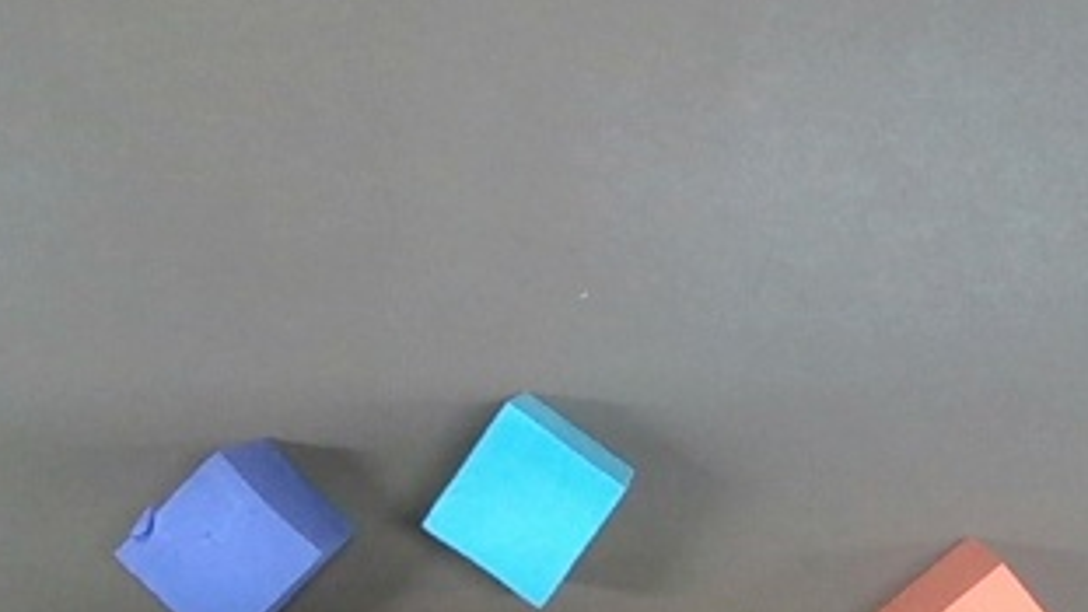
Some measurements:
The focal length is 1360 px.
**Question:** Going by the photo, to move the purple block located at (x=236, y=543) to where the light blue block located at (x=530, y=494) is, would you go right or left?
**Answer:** right

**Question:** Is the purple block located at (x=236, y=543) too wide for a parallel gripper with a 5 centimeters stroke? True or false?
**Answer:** true

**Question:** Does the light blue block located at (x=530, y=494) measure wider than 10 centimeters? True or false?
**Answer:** false

